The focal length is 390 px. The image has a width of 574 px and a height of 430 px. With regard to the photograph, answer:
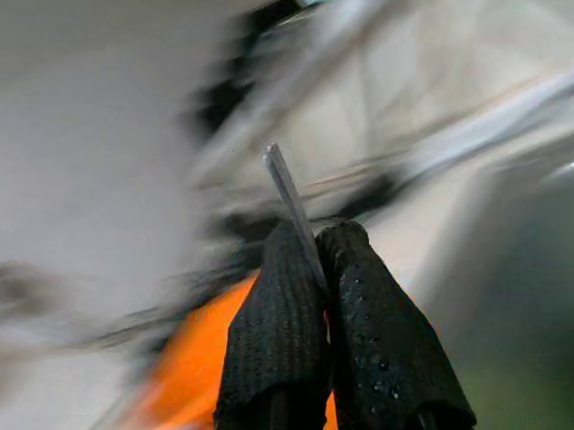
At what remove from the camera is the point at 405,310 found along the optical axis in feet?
0.210

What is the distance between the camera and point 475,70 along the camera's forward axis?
404 millimetres

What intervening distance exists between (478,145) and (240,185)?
0.521 m

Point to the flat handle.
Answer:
(294, 214)

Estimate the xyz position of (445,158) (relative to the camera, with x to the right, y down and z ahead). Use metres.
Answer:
(0.195, -0.069, 0.467)

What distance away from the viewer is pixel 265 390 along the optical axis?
0.183ft

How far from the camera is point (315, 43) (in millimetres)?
482

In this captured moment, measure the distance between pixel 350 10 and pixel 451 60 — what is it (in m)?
0.126

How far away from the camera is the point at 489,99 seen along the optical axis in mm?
417

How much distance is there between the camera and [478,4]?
1.185ft

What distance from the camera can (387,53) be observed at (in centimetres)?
44.1

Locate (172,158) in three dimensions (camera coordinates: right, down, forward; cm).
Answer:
(-26.4, -13.0, 88.5)

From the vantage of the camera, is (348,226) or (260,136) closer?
(348,226)

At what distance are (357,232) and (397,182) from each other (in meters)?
0.465

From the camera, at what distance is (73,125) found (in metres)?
0.824

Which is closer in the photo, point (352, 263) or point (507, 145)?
point (352, 263)

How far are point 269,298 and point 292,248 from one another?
0.57 inches

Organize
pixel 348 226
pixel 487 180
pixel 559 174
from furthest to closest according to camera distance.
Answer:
1. pixel 487 180
2. pixel 559 174
3. pixel 348 226
